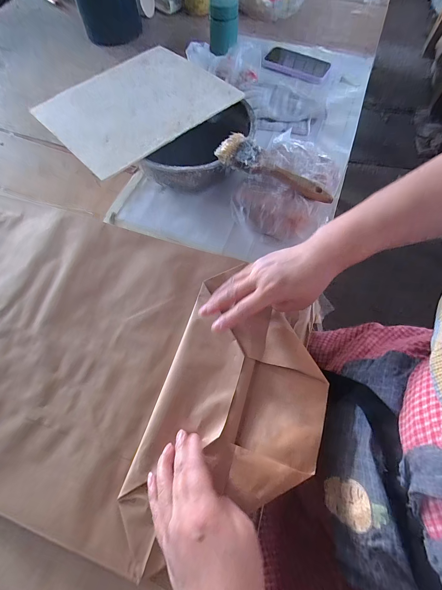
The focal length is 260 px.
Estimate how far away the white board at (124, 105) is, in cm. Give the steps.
Edges: (31, 113), (243, 94)
Physical span across the line of sight ≈ 35.7 cm
Span in pixels = √((243 − 31)² + (113 − 94)²) = 213 px
Depth = focal length × physical span / span in pixels = 260 × 35.7 / 213 = 43.6 cm
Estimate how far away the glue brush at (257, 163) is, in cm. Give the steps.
Edges: (221, 142), (330, 203)
Physical span across the line of sight ≈ 17.9 cm
Span in pixels = √((330 − 221)² + (203 − 142)²) = 125 px
Depth = focal length × physical span / span in pixels = 260 × 17.9 / 125 = 37.2 cm
